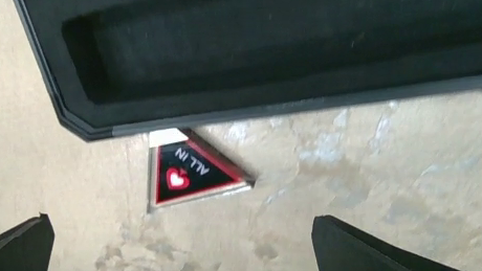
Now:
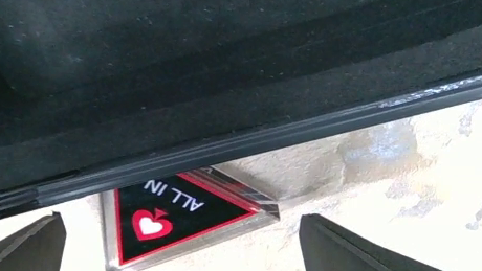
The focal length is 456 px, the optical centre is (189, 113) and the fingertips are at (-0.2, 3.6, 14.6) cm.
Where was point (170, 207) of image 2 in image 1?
[189, 169]
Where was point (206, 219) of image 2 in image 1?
[210, 181]
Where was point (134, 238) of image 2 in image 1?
[166, 186]
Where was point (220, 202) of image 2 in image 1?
[219, 172]
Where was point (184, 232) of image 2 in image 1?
[196, 188]
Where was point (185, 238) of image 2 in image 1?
[196, 192]
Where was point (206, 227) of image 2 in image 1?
[210, 187]
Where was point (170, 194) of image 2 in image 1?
[189, 160]
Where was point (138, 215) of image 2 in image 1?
[170, 171]
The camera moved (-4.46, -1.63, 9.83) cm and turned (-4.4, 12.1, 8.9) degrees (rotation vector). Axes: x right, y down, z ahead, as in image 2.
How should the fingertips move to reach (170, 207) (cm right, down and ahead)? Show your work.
Match in image 1: (189, 169)
Lens distortion: small
With the camera's turn undone = (189, 169) rotated by (4.4, -12.1, -8.9) degrees = (98, 141)
Disparity in x = 98 - 170 = -72 px
Pixels from centre = 98 - 189 = -91 px
Depth = (focal length · move right - pixels from centre · move ahead) / disparity = (456 · (-4.46) - (-91) · 9.83) / (-72) = (-2033.76 - (-894.53)) / (-72) = -1139.23 / (-72) = 15.8 cm
Right of the camera = (x - centre x) · depth / focal length = (170 - 189) · 15.8 / 456 = -0.7 cm
Down from the camera = (y - centre y) · depth / focal length = (207 - 113) · 15.8 / 456 = 3.3 cm
Offset = (right, down, depth) - fingertips = (-0.7, 3.3, 15.8) - (-0.2, 3.6, 14.6) = (-0.5, -0.3, 1.2) cm
Between the fingers? maybe
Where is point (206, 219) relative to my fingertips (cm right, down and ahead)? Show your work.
Match in image 1: (210, 181)
Lens distortion: small
With the camera's turn undone = (210, 181) rotated by (4.4, -12.1, -8.9) degrees = (121, 150)
Disparity in x = 121 - 206 = -85 px
Pixels from centre = 121 - 189 = -68 px
Depth = (focal length · move right - pixels from centre · move ahead) / disparity = (456 · (-4.46) - (-68) · 9.83) / (-85) = (-2033.76 - (-668.44)) / (-85) = -1365.32 / (-85) = 16.1 cm
Right of the camera = (x - centre x) · depth / focal length = (206 - 189) · 16.1 / 456 = 0.6 cm
Down from the camera = (y - centre y) · depth / focal length = (219 - 113) · 16.1 / 456 = 3.7 cm
Offset = (right, down, depth) - fingertips = (0.6, 3.7, 16.1) - (-0.2, 3.6, 14.6) = (0.8, 0.1, 1.5) cm
Between the fingers? maybe
